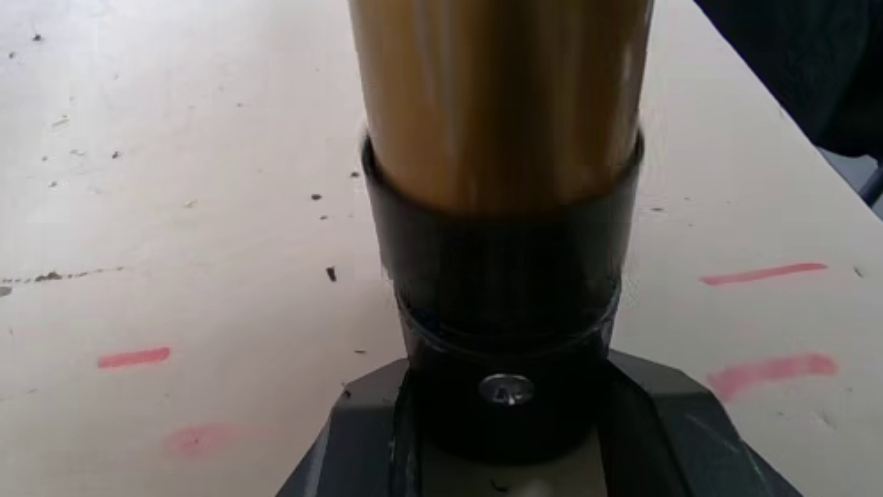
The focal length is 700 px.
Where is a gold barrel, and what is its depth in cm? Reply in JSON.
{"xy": [517, 89], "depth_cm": 5.8}
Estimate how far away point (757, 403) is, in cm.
10.5
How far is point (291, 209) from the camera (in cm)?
13.8
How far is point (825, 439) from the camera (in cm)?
10.1
